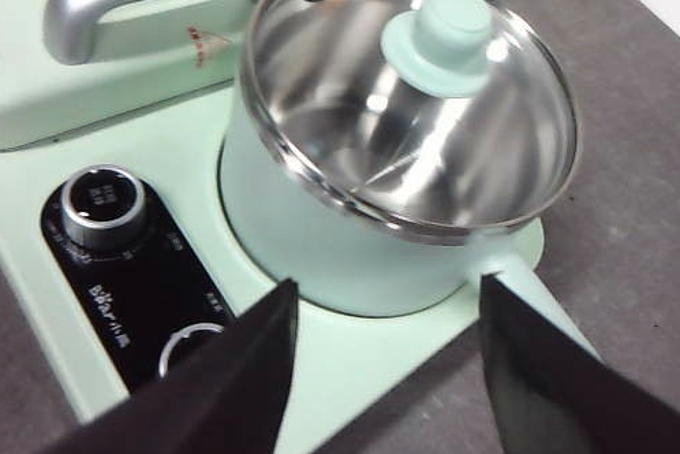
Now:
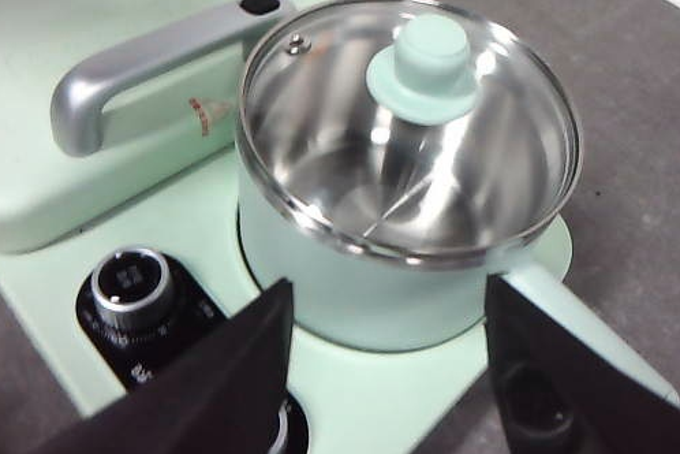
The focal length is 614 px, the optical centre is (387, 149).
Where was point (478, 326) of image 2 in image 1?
[444, 304]
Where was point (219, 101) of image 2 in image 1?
[218, 35]
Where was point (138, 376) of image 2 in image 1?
[96, 296]
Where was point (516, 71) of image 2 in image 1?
[526, 64]
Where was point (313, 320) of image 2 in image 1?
[285, 273]
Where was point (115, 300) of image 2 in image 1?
[84, 216]
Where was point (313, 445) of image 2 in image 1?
hidden
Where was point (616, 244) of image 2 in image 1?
[581, 249]
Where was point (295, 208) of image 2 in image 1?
[289, 153]
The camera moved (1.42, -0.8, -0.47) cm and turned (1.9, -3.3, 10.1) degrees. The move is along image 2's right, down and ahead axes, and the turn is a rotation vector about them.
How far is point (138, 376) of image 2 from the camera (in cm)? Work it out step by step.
Match in image 1: (96, 296)
Lens distortion: small
Corrected for the turn = (96, 296) rotated by (-1.9, 3.3, -10.1) degrees = (167, 359)
Parallax in x = 167 − 138 = 29 px
Pixels from centre = 167 − 387 = -220 px
Depth = (focal length × move right − pixels from centre × move ahead) ÷ parallax = (614 × 1.42 − (-220) × (-0.47)) ÷ 29 = (871.88 − 103.4) ÷ 29 = 768.48 ÷ 29 = 26.5 cm
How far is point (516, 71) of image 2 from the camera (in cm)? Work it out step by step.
Match in image 1: (526, 64)
Lens distortion: small
Corrected for the turn = (526, 64) rotated by (-1.9, 3.3, -10.1) degrees = (547, 57)
Parallax in x = 547 − 516 = 31 px
Pixels from centre = 547 − 387 = 160 px
Depth = (focal length × move right − pixels from centre × move ahead) ÷ parallax = (614 × 1.42 − 160 × (-0.47)) ÷ 31 = (871.88 − (-75.2)) ÷ 31 = 947.08 ÷ 31 = 30.6 cm
